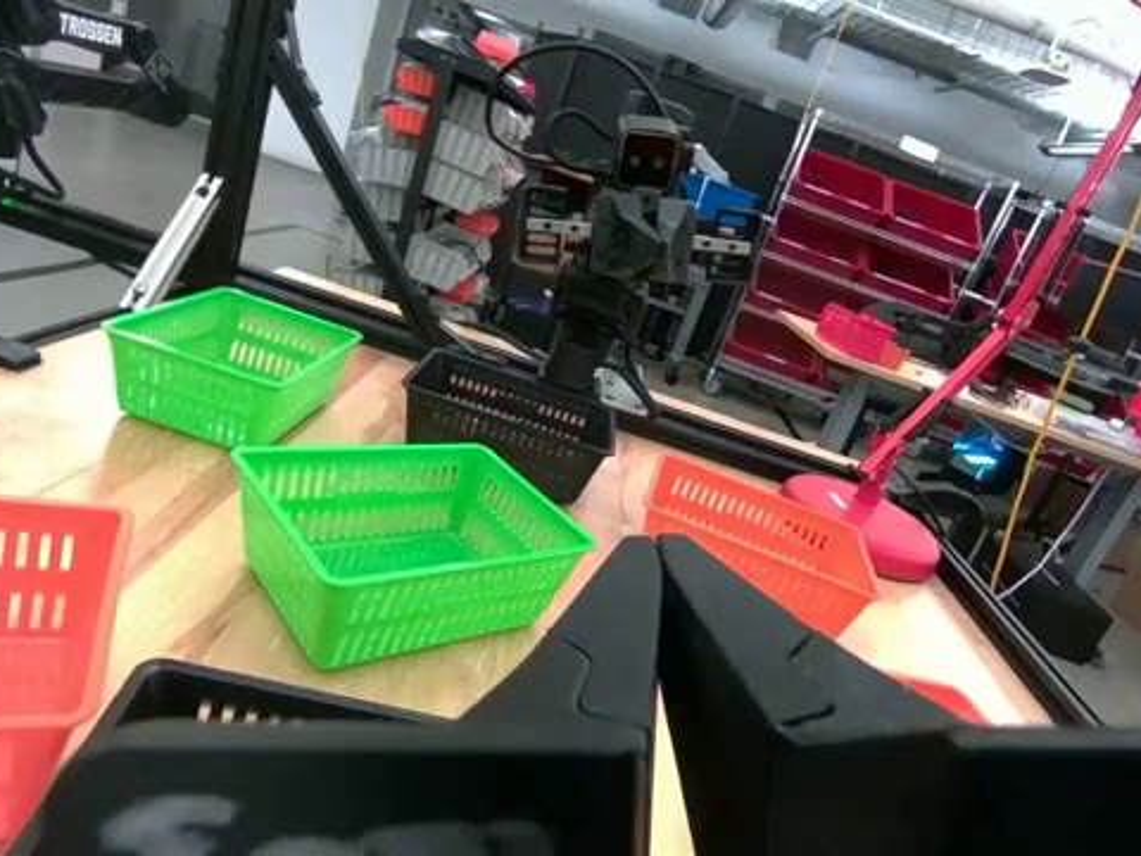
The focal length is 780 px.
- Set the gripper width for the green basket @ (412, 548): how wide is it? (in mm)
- 159 mm
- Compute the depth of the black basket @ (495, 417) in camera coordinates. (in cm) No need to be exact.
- 53 cm
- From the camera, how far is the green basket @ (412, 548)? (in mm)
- 434 mm
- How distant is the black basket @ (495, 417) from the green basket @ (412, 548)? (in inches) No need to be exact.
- 5 in
